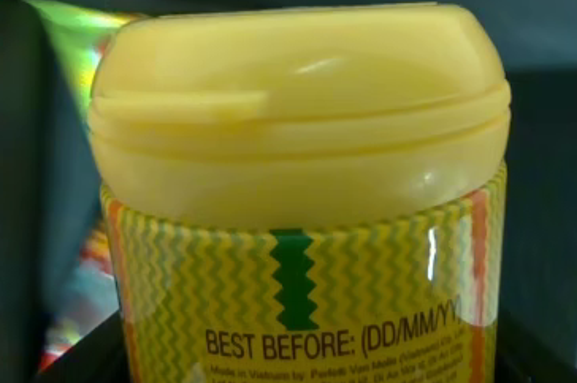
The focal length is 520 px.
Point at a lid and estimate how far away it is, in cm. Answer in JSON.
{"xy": [301, 103], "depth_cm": 5.3}
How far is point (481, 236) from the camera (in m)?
0.06
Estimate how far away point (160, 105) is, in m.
0.06
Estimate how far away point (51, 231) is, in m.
0.20
